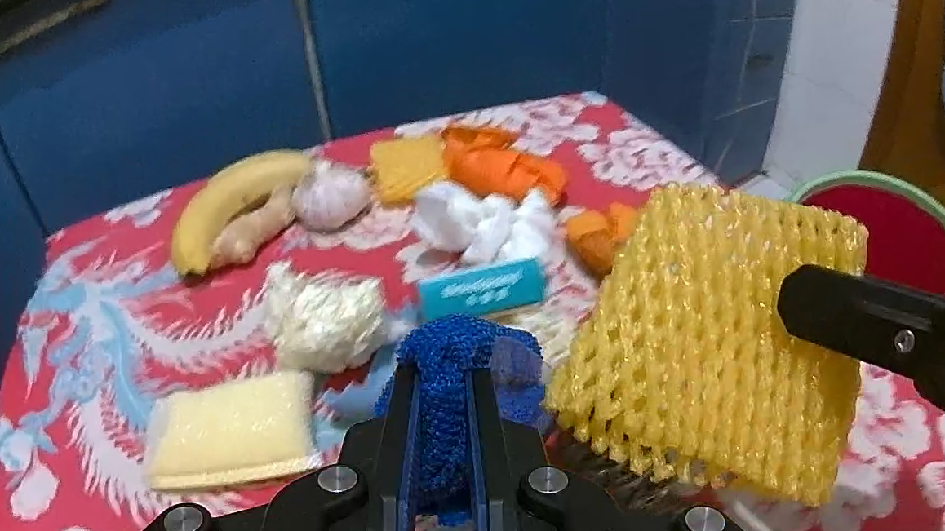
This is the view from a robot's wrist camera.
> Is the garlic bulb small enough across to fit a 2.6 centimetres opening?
No
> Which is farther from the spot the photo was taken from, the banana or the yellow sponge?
The banana, it's more distant.
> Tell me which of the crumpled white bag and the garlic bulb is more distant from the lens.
The garlic bulb is farther.
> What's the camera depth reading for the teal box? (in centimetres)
Depth: 19.3 centimetres.
